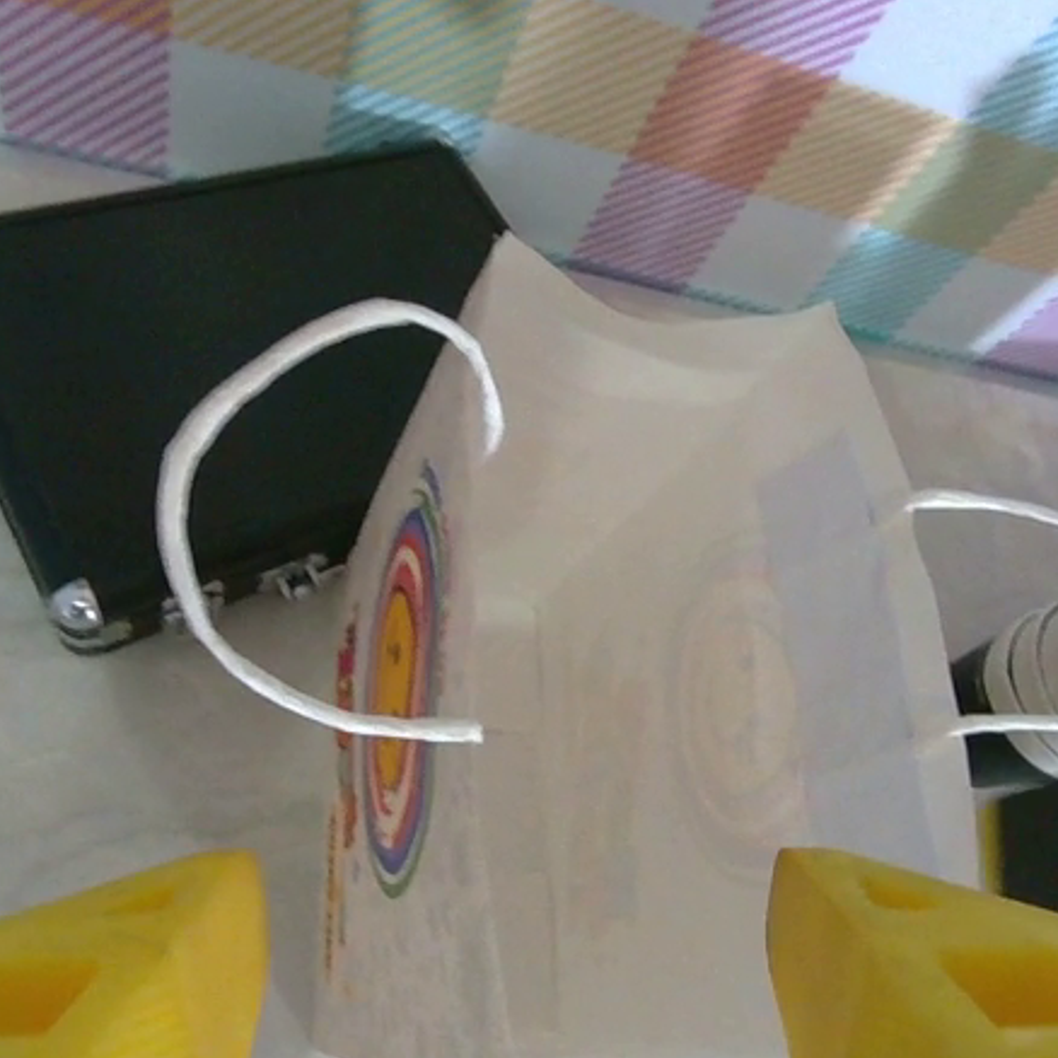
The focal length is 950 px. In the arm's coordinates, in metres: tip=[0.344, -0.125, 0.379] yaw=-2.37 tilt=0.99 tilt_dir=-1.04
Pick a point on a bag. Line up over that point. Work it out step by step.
Bag: at (643, 684)
Going straight down, the gripper lands at: (212, 1008)
Offset right in the image ~ 0.142 m
Offset up in the image ~ 0.116 m
Image right, in the arm's axes = (cos(yaw), sin(yaw)) = (cos(-2.37), sin(-2.37)) = (-0.717, -0.697)
Image up, in the arm's axes = (-sin(yaw), cos(yaw)) = (0.697, -0.717)
Move = offset right * image right + offset up * image up = 0.142 * (-0.717, -0.697) + 0.116 * (0.697, -0.717) = (-0.021, -0.182) m
New position = tip + move = (0.344, -0.125) + (-0.021, -0.182) = (0.323, -0.307) m
Length of the move = sqrt((-0.021)**2 + (-0.182)**2) = 0.183 m
Lined up before moving (within 0.02 m)? 0.183 >= 0.02, so no
